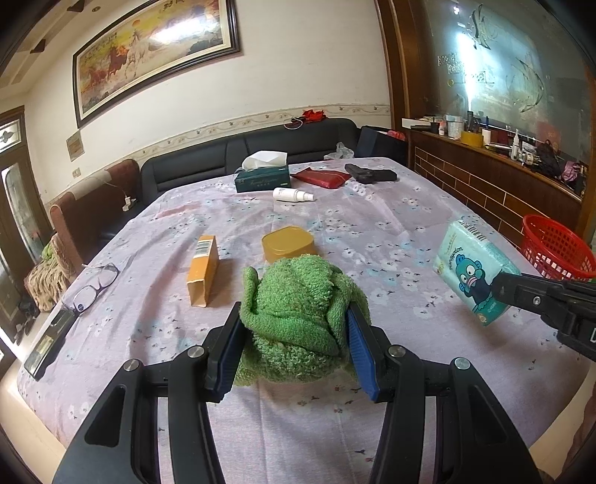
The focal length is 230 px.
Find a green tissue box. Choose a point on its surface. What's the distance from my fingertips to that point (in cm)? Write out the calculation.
Where the fingertips would meet: at (296, 307), depth: about 13.1 cm
Green tissue box: at (261, 178), depth: about 56.5 cm
Forward = object depth - fingertip depth = 56.5 - 13.1 = 43.4 cm
Right of the fingertips: about -9.1 cm
Down from the fingertips: about -21.2 cm
Distance = sqrt(forward^2 + right^2 + down^2) = sqrt(43.4^2 + (-9.1)^2 + (-21.2)^2) = 49.2 cm
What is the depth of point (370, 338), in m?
0.09
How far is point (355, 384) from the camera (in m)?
0.17
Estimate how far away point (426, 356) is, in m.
0.17
